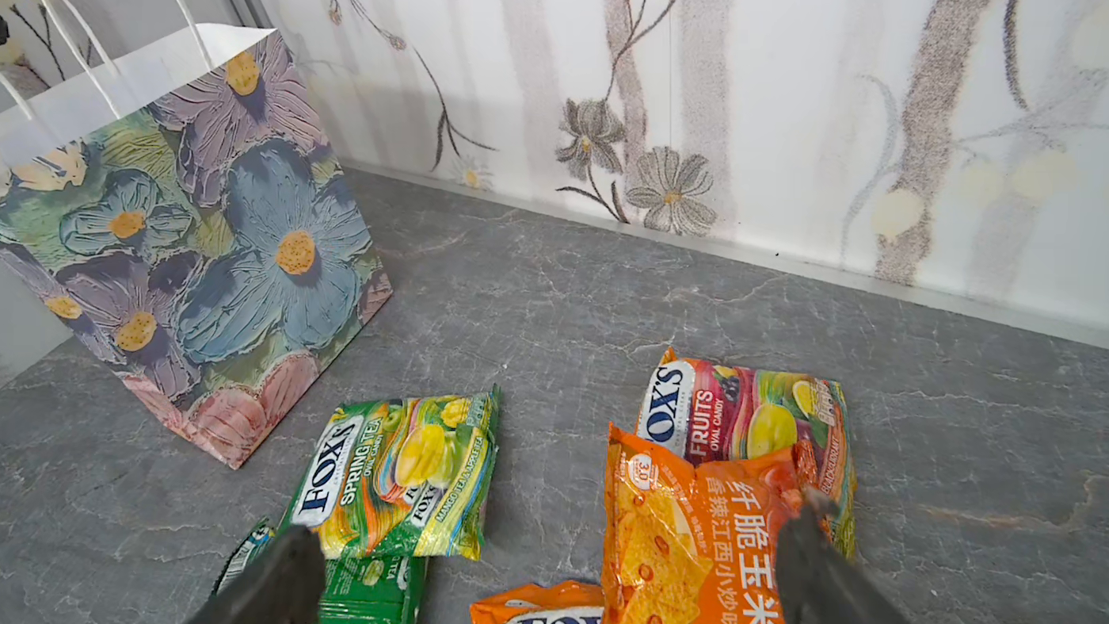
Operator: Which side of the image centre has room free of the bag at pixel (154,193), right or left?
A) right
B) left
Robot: A
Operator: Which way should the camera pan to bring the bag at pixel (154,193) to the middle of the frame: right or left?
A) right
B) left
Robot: B
